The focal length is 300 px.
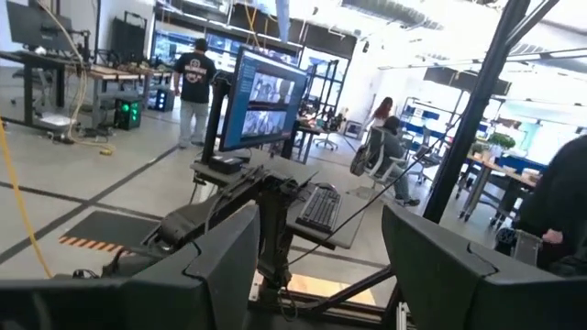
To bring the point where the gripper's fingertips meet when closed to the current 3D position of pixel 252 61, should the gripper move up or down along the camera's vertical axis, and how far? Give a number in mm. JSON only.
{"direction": "up", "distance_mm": 463}

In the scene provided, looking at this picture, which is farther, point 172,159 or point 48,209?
point 172,159

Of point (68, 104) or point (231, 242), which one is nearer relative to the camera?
point (231, 242)

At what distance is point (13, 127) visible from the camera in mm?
3815

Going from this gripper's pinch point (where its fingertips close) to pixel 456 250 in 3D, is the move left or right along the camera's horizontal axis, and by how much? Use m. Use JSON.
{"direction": "right", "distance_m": 0.027}

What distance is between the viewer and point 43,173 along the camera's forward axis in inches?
115.74

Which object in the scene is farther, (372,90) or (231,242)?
(372,90)

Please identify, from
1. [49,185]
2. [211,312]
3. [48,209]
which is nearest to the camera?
[211,312]

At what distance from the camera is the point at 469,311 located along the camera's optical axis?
0.062 m

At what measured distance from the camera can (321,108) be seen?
6.033 meters

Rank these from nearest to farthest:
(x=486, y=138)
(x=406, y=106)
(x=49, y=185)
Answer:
1. (x=49, y=185)
2. (x=486, y=138)
3. (x=406, y=106)

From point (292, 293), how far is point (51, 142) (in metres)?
4.238

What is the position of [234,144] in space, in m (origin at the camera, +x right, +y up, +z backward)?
(-0.273, 0.105, -1.315)

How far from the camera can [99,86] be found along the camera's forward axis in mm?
4559

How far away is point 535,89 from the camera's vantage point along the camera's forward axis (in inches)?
200.05

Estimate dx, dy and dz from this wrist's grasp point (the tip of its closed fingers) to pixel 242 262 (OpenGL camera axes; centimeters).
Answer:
(-2.5, -0.7, 2.8)

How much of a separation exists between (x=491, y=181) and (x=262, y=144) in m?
4.537

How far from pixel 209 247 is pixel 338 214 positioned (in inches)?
53.06

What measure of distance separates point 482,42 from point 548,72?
45.48 inches

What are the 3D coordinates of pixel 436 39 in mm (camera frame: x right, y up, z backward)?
(2682, 2455, -5633)

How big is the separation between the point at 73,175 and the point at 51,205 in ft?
2.188

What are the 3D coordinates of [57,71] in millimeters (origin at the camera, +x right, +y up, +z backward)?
(-3384, 1377, -4160)

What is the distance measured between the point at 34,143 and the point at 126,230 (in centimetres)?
225.7

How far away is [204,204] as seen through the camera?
0.535 m

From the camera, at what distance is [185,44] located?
19.253 feet

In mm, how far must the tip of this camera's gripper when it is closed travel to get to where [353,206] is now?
1481

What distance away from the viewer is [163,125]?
5.752 m
